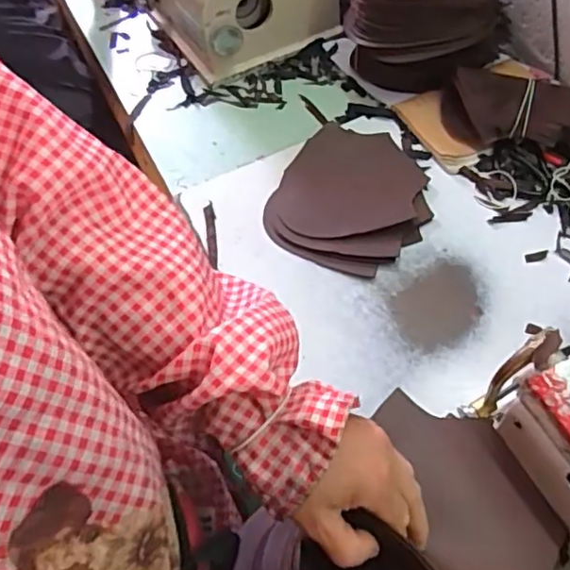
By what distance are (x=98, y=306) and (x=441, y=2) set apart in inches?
22.26

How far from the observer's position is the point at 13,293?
0.873ft

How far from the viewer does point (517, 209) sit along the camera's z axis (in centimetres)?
67.1

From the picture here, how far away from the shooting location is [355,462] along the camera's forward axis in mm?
371

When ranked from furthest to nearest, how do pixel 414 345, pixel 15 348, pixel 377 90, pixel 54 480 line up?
1. pixel 377 90
2. pixel 414 345
3. pixel 54 480
4. pixel 15 348

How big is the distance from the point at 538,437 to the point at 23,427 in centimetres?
33.4

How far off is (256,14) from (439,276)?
473 millimetres

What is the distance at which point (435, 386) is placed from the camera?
22.71 inches

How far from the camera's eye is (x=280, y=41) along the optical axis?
0.853 metres

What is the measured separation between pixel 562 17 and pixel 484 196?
0.285 m

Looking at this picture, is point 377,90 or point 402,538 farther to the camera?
point 377,90

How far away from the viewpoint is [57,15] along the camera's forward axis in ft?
3.229

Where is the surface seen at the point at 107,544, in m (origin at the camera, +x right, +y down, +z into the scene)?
(-0.083, 0.122, 0.313)

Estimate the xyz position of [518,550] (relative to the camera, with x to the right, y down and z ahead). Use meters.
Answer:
(0.166, 0.184, 0.426)

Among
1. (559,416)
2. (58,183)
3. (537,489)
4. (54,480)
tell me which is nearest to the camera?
(54,480)

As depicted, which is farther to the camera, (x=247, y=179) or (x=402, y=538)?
(x=247, y=179)

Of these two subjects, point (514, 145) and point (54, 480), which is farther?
point (514, 145)

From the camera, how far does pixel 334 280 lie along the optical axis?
0.646 metres

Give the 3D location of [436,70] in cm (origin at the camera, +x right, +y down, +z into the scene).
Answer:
(20.0, -28.3, 72.7)

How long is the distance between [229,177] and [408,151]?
23.0cm

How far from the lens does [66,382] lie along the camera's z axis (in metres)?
0.284

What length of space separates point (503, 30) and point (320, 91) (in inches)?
10.66

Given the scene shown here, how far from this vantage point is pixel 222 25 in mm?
787
